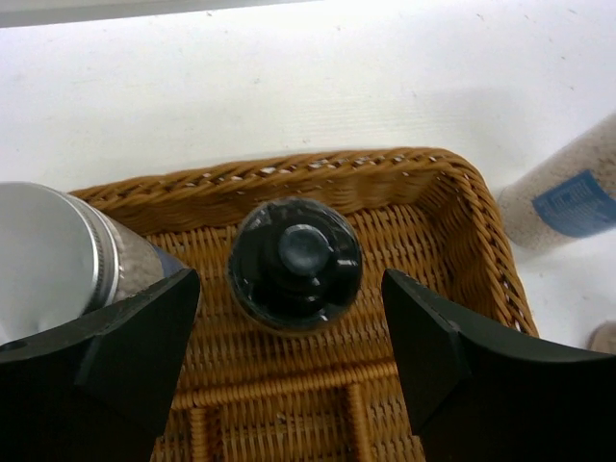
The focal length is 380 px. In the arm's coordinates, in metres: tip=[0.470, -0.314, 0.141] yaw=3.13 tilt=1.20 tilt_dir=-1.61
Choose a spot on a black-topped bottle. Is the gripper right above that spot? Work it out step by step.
Black-topped bottle: at (294, 269)
Spot straight below the gripper: (289, 278)
Error right in the picture ~ 0.001 m
Error up in the picture ~ 0.000 m
Picture right, in the arm's axes = (cos(yaw), sin(yaw)) = (cos(3.13), sin(3.13)) = (-1.000, 0.012)
Picture up, in the arm's axes = (-sin(yaw), cos(yaw)) = (-0.012, -1.000)
Move = error right * picture right + error up * picture up = 0.001 * (-1.000, 0.012) + 0.000 * (-0.012, -1.000) = (-0.001, 0.000) m
Target = tip + move = (0.470, -0.314) + (-0.001, 0.000) = (0.469, -0.314) m
Length of the move = sqrt((-0.001)**2 + 0.000**2) = 0.001 m
Lined up (within 0.02 m)? 0.001 < 0.02, so yes
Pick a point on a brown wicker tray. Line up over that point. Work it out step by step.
Brown wicker tray: at (268, 382)
Spot straight below the gripper: (289, 278)
Error right in the picture ~ -0.009 m
Error up in the picture ~ -0.042 m
Picture right, in the arm's axes = (cos(yaw), sin(yaw)) = (cos(3.13), sin(3.13)) = (-1.000, 0.012)
Picture up, in the arm's axes = (-sin(yaw), cos(yaw)) = (-0.012, -1.000)
Move = error right * picture right + error up * picture up = -0.009 * (-1.000, 0.012) + (-0.042) * (-0.012, -1.000) = (0.010, 0.042) m
Target = tip + move = (0.470, -0.314) + (0.010, 0.042) = (0.480, -0.272) m
Length of the move = sqrt(0.010**2 + 0.042**2) = 0.043 m
Lined up to begin with (within 0.02 m)? 0.043 >= 0.02, so no
